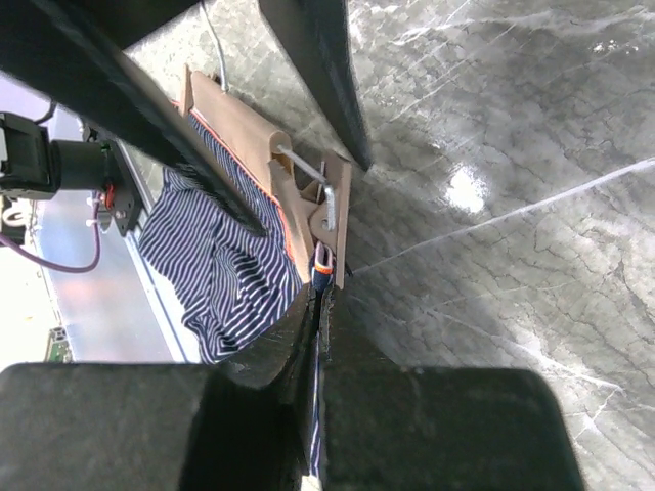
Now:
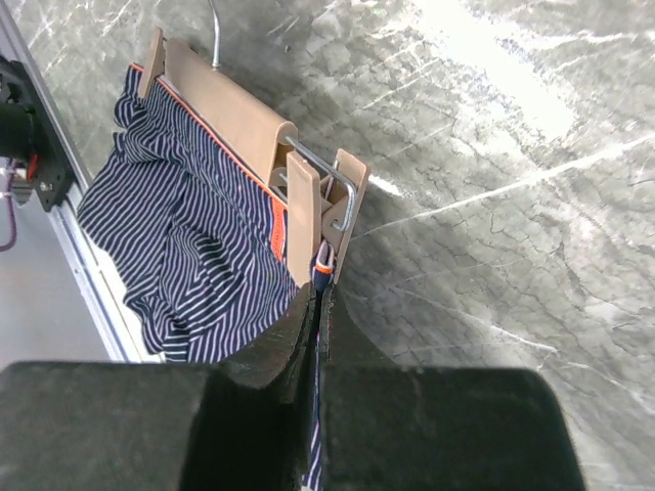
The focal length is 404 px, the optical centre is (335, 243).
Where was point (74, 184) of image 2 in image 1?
[142, 210]
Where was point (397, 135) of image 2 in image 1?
[426, 147]
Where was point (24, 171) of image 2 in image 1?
[104, 200]
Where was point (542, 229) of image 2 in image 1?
[596, 246]
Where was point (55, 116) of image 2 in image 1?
[126, 149]
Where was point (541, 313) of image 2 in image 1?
[601, 344]
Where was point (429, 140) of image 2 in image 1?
[460, 150]
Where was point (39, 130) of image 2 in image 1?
[113, 163]
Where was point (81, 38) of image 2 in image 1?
hidden
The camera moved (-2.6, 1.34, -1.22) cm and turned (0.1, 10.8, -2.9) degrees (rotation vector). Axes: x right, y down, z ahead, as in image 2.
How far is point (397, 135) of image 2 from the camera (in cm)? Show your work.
Match in image 1: (426, 147)
Lens distortion: small
Corrected for the turn = (426, 147) rotated by (-0.1, -10.8, 2.9) degrees = (353, 153)
Parallax in x = 353 - 397 = -44 px
Pixels from centre = 353 - 335 = 18 px
Depth = (focal length * move right - pixels from centre * move ahead) / parallax = (404 * (-2.6) - 18 * (-1.22)) / (-44) = (-1050.4 - (-21.96)) / (-44) = -1028.44 / (-44) = 23.4 cm
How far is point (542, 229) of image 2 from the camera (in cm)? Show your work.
Match in image 1: (596, 246)
Lens distortion: small
Corrected for the turn = (596, 246) rotated by (-0.1, -10.8, 2.9) degrees = (498, 257)
Parallax in x = 498 - 542 = -44 px
Pixels from centre = 498 - 335 = 163 px
Depth = (focal length * move right - pixels from centre * move ahead) / parallax = (404 * (-2.6) - 163 * (-1.22)) / (-44) = (-1050.4 - (-198.86)) / (-44) = -851.54 / (-44) = 19.4 cm
